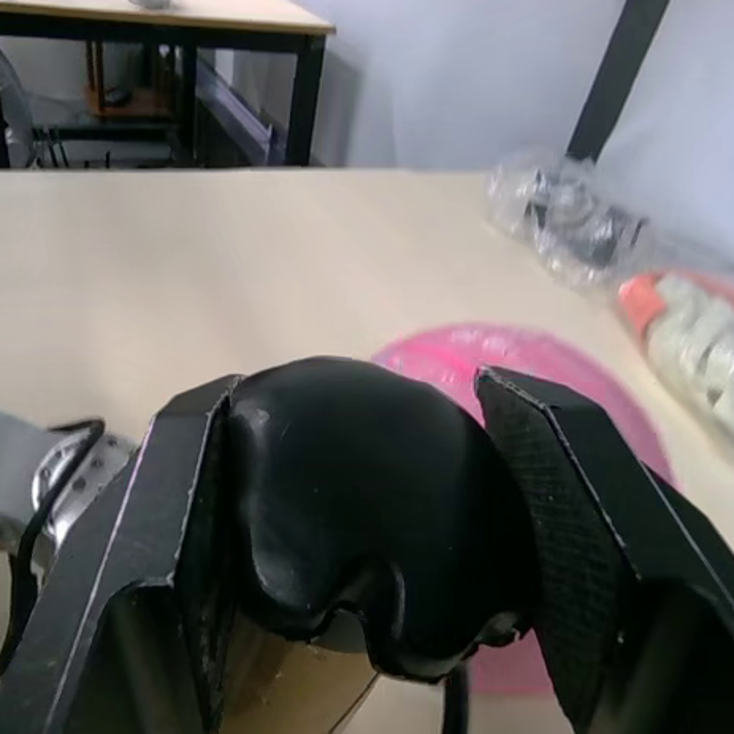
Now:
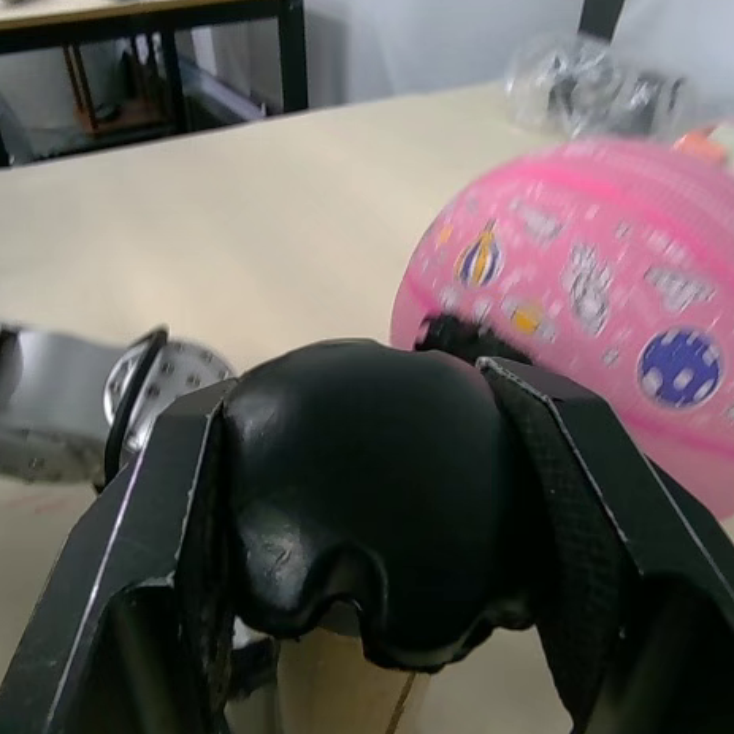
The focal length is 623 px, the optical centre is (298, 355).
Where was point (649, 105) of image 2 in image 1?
[611, 239]
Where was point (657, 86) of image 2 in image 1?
[621, 223]
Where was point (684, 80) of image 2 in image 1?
[647, 221]
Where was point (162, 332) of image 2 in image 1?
[100, 422]
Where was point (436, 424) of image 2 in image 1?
on the gripper
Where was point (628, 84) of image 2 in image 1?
[597, 215]
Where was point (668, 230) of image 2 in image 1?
hidden
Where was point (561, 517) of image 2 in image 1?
on the gripper
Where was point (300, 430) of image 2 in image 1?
on the gripper
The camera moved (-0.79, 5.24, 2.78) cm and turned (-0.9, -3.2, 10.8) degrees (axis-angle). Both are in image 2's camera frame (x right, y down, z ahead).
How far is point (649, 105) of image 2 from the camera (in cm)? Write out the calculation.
In image 1: (611, 239)
Lens distortion: too large to triangulate
Estimated depth ~ 62.0 cm
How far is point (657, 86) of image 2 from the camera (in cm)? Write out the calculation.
In image 1: (621, 223)
Lens distortion: too large to triangulate
Estimated depth ~ 62.3 cm
